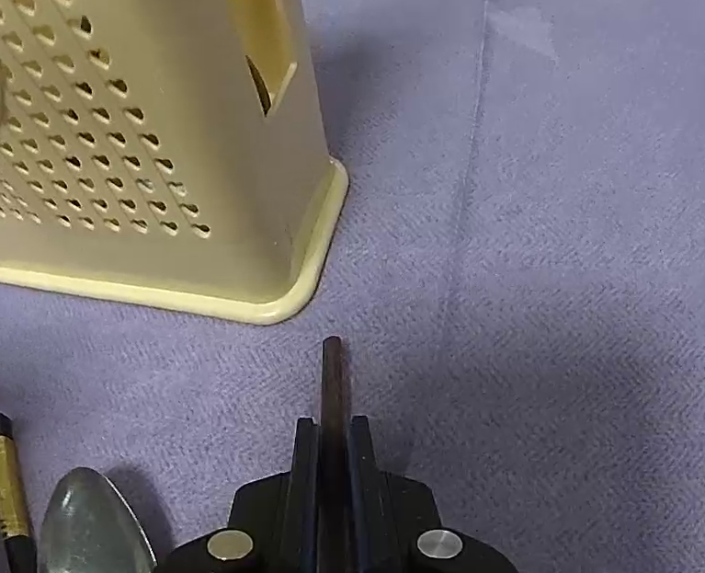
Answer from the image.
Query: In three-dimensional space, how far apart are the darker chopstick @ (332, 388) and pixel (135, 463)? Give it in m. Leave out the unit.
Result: 0.056
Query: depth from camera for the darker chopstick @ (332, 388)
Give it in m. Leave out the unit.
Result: 0.136
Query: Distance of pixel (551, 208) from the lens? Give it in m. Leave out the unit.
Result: 0.161
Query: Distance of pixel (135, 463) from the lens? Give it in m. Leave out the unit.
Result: 0.136
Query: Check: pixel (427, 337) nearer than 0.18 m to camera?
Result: Yes
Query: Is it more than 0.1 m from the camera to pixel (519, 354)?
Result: Yes
